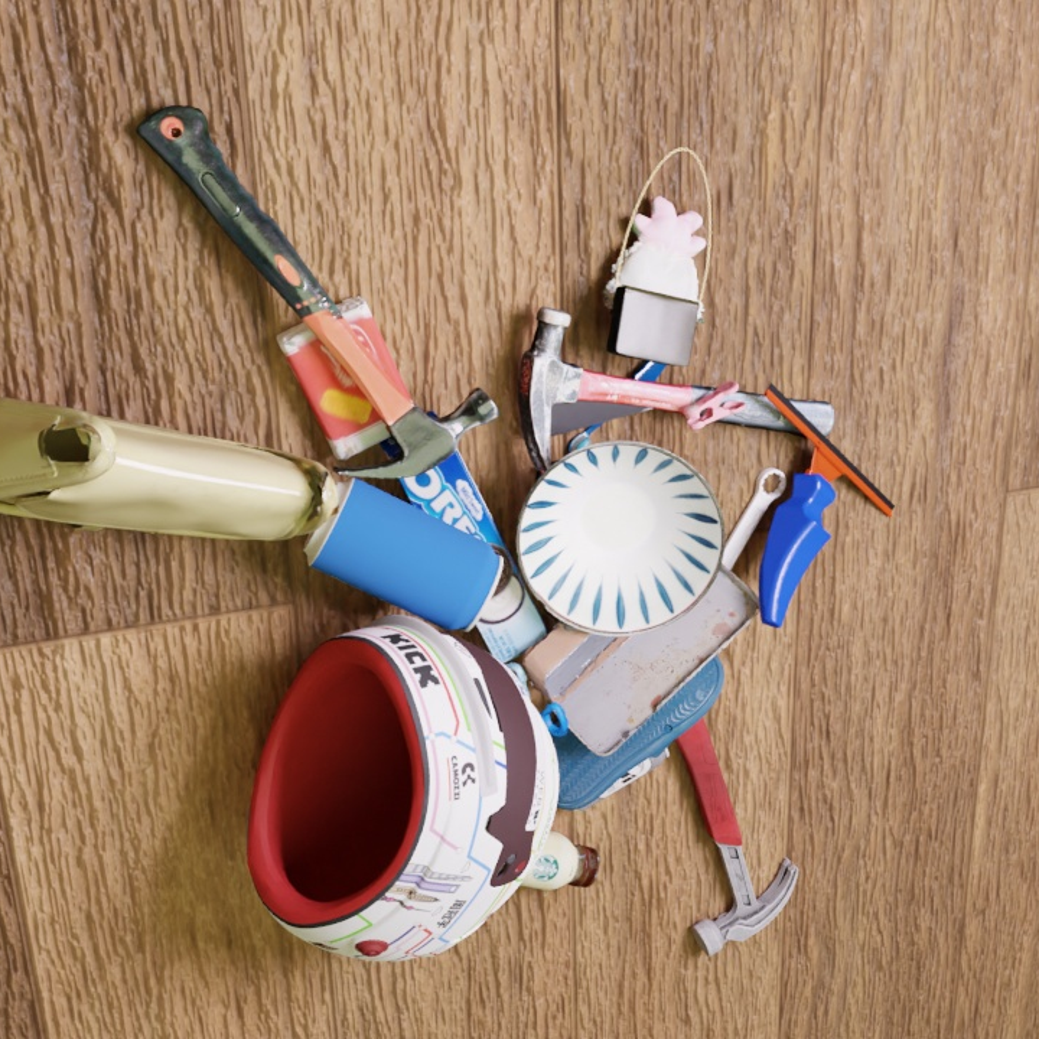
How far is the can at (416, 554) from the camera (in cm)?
106.7
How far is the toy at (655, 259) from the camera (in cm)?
115.1
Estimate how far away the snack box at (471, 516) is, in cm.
115.1
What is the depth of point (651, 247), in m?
1.10
